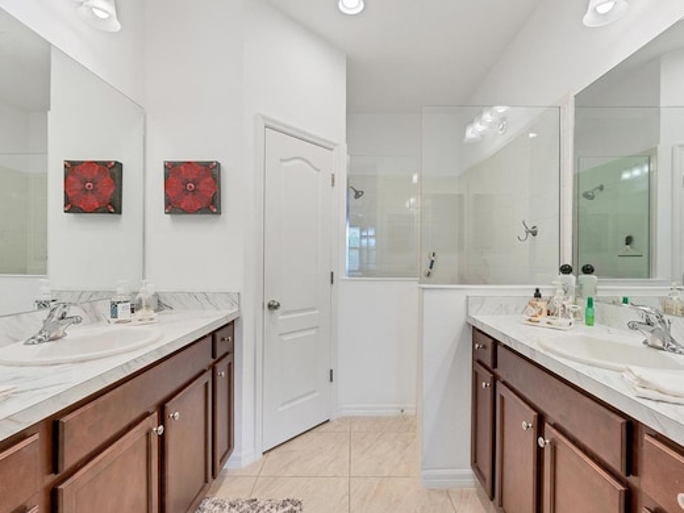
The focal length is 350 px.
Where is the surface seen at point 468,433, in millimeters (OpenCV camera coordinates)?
(687, 954, 1839)

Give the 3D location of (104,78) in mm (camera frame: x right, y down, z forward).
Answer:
(-1195, -899, 1815)

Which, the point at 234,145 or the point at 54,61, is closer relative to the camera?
the point at 54,61

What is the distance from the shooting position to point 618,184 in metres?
1.54

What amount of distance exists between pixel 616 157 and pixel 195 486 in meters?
2.40

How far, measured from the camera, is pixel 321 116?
250cm

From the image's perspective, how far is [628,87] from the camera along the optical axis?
56.7 inches

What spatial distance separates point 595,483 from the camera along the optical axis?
2.88 ft

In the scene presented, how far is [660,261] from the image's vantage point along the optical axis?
1.31 meters

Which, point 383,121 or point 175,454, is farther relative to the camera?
point 383,121

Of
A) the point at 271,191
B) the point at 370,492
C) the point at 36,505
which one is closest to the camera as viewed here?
the point at 36,505

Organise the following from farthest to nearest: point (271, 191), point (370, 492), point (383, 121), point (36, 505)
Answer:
point (383, 121) > point (271, 191) > point (370, 492) > point (36, 505)

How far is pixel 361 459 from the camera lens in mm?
2084

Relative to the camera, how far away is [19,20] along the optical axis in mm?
1388

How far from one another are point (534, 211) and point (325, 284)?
1.46 meters

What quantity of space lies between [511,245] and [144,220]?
2224 millimetres

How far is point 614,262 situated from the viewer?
1.54 meters

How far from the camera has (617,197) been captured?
60.8 inches

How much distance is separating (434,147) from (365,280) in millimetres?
1071

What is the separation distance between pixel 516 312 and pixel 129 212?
7.13 ft

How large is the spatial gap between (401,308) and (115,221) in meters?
1.95

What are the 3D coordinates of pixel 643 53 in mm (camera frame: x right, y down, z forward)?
(1212, -813, 1353)

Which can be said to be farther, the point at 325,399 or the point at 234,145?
the point at 325,399
